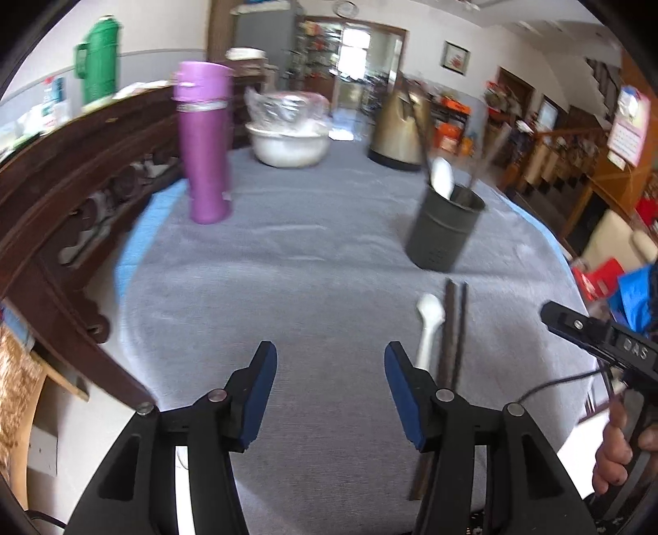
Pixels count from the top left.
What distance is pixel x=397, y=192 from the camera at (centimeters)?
45.3cm.

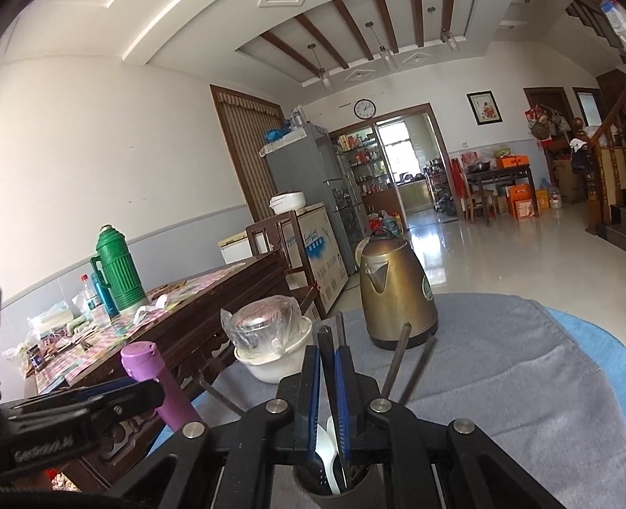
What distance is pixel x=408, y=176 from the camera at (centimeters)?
443.1cm.

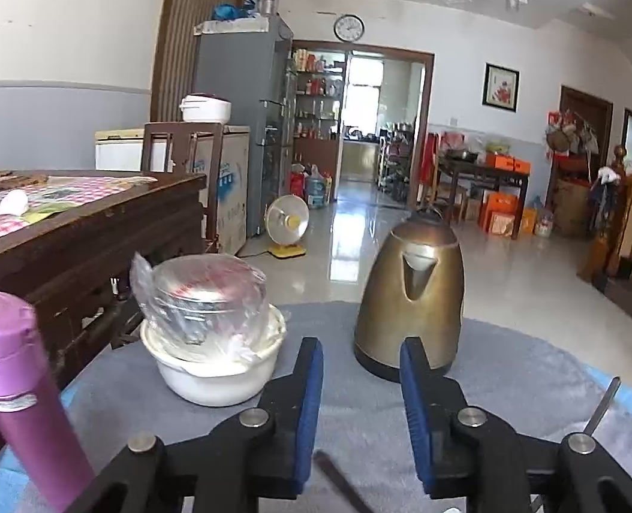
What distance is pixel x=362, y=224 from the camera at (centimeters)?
364.4cm.

